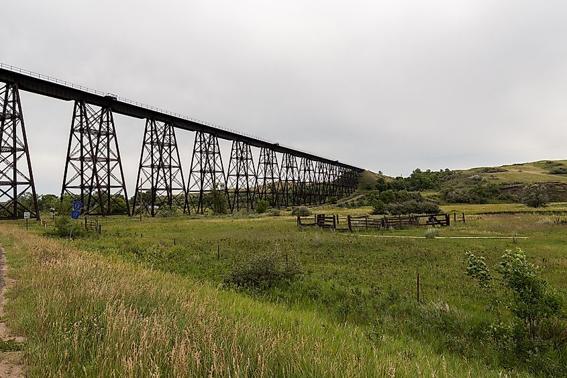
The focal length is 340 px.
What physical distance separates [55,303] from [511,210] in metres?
47.0

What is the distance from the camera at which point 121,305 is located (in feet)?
15.7

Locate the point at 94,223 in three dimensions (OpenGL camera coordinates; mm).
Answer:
(-14904, -2758, -27047)

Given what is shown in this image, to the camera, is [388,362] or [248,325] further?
[248,325]

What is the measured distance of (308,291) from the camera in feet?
29.9

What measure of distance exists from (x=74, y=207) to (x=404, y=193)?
218 ft

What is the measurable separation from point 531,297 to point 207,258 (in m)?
10.7

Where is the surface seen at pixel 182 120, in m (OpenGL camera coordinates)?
(-12.95, 8.81, -44.03)

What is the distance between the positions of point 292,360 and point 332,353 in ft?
2.80

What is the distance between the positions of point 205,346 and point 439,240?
17.5m

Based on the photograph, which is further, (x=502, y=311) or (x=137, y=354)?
(x=502, y=311)

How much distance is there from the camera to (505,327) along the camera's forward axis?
5.92m

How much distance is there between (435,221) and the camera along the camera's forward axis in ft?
87.8

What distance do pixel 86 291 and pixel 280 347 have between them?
3.74 meters

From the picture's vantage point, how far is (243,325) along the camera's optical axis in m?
4.65

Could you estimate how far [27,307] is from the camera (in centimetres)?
532

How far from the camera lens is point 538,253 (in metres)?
13.3

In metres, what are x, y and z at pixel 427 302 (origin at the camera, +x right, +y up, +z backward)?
(3.29, -2.59, -7.81)

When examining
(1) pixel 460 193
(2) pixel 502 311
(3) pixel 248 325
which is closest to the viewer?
(3) pixel 248 325

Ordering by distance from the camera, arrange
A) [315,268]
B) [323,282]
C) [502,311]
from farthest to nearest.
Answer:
[315,268] → [323,282] → [502,311]

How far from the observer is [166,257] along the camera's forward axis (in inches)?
542

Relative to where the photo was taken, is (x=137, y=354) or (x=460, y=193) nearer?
(x=137, y=354)

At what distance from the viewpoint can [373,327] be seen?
6535 mm
